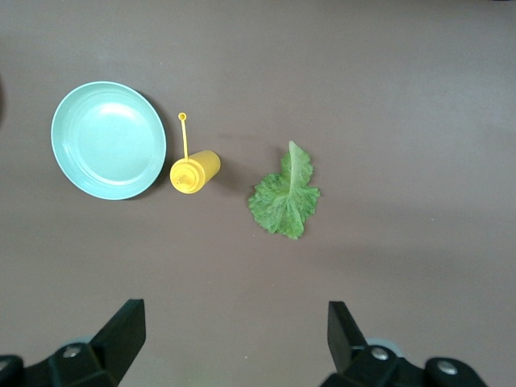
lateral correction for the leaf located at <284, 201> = right
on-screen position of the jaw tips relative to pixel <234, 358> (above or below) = above
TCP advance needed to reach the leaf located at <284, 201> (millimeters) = 380
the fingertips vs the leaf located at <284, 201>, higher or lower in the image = lower
